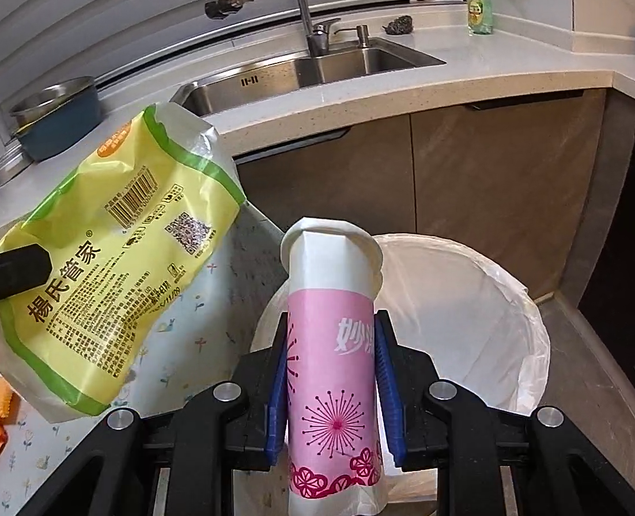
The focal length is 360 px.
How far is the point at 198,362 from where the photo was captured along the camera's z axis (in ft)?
0.905

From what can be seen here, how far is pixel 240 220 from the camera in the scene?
48.3cm

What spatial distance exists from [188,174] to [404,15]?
101.7 cm

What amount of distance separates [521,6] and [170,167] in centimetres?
102.0

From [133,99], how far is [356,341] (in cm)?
109.7

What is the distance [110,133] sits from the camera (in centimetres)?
68.3

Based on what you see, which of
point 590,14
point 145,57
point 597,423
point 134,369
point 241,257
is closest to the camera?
point 134,369

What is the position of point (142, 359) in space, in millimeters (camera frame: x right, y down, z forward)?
(-160, 94, 288)

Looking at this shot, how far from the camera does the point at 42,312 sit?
0.121 meters

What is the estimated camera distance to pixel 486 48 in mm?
641

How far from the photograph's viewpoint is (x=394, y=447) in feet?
0.228

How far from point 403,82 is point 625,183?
1.926ft

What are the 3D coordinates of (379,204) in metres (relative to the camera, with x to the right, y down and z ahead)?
(0.110, -0.095, 0.625)

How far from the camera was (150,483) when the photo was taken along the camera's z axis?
0.062 m

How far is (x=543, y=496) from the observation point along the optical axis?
46 mm

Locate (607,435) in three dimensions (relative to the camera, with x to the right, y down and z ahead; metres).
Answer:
(0.773, 0.505, 0.639)

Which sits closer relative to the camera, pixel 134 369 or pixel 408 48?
pixel 134 369

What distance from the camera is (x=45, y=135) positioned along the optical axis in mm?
667

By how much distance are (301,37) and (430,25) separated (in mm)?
406

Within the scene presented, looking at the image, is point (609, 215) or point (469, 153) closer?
point (469, 153)

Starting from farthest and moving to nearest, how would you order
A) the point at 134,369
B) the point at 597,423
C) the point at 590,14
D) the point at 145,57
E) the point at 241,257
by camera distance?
the point at 145,57 > the point at 597,423 > the point at 590,14 > the point at 241,257 > the point at 134,369

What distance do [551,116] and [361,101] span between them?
1.340ft

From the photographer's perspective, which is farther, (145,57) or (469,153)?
(145,57)
